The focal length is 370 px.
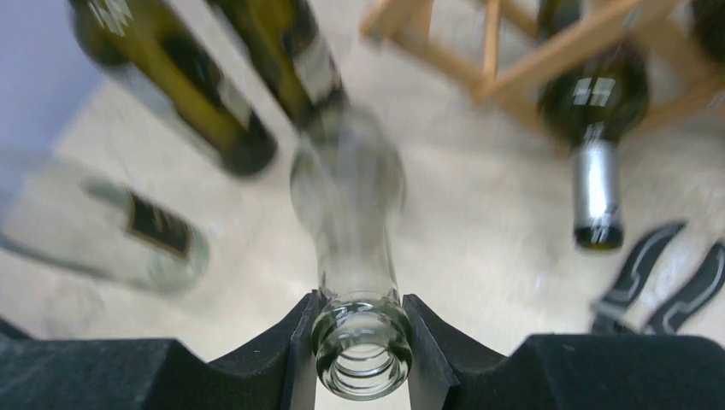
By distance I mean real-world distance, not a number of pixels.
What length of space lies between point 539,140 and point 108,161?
1.760 feet

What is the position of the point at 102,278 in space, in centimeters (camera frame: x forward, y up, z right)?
(32.1, -6.0, -23.3)

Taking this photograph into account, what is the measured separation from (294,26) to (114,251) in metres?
0.234

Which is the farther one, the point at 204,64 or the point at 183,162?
the point at 183,162

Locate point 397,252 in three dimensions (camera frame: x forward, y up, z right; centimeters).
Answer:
(35.1, -4.0, 2.6)

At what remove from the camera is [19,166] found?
9.63 inches

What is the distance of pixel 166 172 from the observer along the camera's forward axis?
0.462 m

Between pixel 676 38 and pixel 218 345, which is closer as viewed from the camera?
pixel 676 38

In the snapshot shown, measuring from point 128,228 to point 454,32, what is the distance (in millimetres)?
403

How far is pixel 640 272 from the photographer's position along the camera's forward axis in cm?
28.6

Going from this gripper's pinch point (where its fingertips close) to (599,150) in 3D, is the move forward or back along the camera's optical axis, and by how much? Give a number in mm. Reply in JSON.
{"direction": "forward", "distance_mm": 103}

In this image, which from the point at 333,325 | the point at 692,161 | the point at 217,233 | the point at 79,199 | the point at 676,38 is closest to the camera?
the point at 333,325

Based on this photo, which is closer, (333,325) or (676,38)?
(333,325)

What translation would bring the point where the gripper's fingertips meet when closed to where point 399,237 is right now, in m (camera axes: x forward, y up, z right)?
(0.209, 0.009, 0.031)

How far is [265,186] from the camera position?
1.368ft

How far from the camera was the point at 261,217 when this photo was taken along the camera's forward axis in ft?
1.320

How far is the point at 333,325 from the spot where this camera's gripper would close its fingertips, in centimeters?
3.4

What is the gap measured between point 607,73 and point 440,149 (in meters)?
0.162

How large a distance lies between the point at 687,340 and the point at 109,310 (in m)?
0.492

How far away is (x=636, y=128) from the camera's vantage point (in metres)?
0.279

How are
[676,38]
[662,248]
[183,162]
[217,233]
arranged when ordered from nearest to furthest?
1. [676,38]
2. [662,248]
3. [217,233]
4. [183,162]

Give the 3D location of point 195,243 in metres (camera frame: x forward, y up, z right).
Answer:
(0.379, -0.034, -0.178)

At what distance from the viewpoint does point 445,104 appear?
0.404m

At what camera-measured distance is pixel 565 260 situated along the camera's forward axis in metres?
0.312

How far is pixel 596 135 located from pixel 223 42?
507 mm

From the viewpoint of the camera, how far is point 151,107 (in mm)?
305

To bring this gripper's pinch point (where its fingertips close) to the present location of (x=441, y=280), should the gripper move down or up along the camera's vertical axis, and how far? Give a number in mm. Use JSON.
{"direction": "down", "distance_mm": 27}
